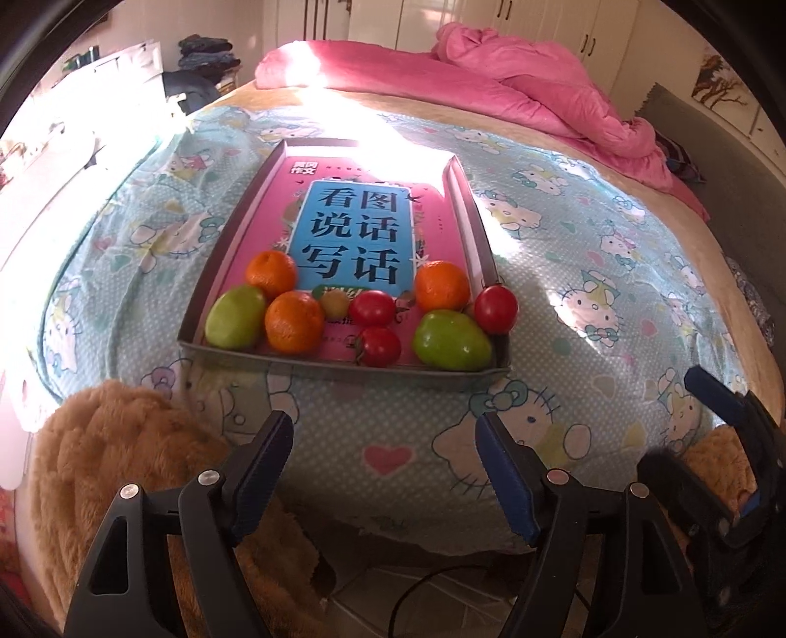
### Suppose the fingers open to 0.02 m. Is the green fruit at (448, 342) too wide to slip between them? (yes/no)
Yes.

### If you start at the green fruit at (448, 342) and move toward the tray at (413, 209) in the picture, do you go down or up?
Up.

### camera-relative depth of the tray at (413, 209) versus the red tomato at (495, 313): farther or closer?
Farther.

